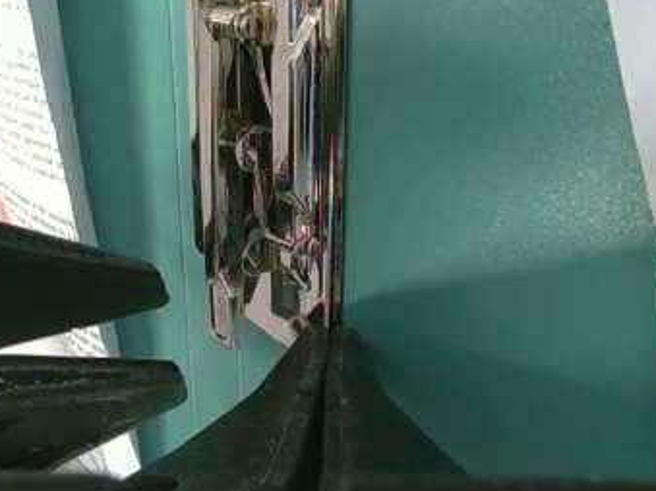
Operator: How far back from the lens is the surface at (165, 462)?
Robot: about 8 centimetres
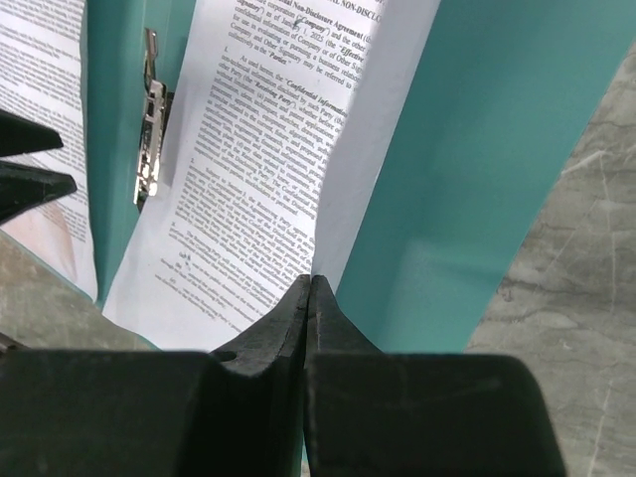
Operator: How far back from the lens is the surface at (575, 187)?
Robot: about 16 centimetres
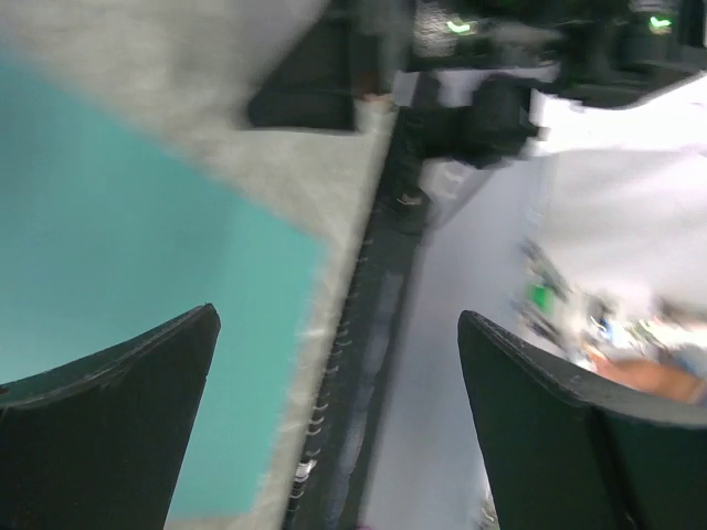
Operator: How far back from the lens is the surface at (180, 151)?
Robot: about 31 centimetres
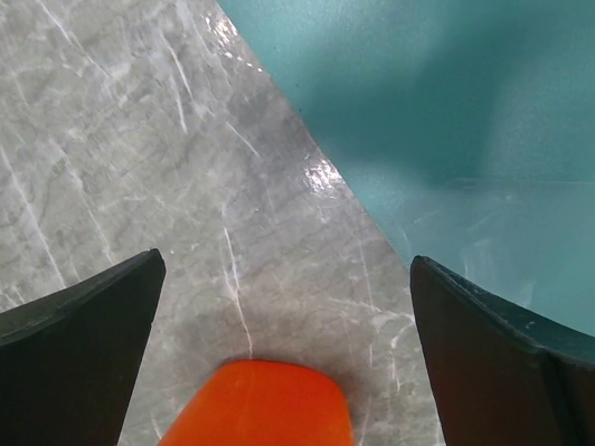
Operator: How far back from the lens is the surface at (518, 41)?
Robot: about 15 centimetres
